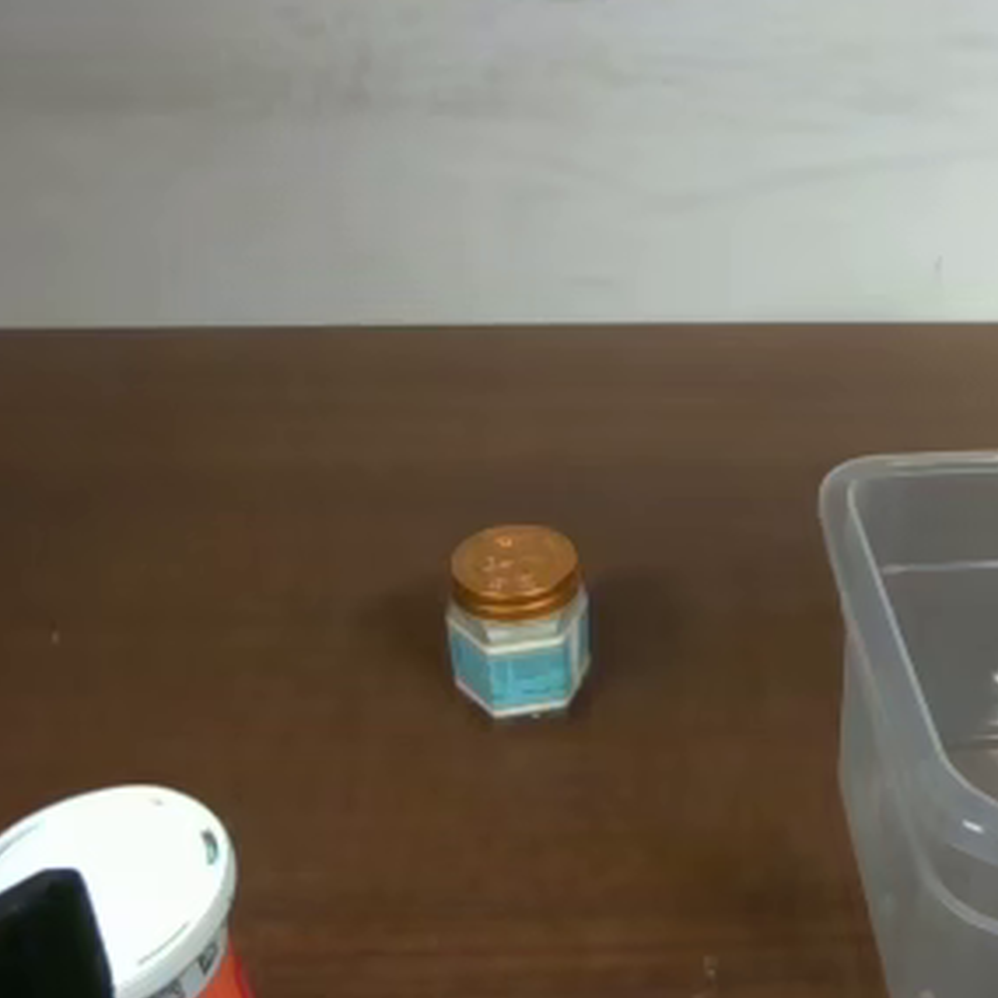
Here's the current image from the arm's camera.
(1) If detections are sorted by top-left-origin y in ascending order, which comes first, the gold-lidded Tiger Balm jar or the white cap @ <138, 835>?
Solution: the gold-lidded Tiger Balm jar
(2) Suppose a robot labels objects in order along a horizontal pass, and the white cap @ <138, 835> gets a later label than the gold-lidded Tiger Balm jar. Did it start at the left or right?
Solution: right
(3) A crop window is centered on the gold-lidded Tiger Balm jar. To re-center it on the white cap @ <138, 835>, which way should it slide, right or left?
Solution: left
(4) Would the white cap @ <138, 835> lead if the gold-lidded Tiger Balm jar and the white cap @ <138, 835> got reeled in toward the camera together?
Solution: yes
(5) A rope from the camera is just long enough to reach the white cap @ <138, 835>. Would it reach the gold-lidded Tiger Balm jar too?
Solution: no
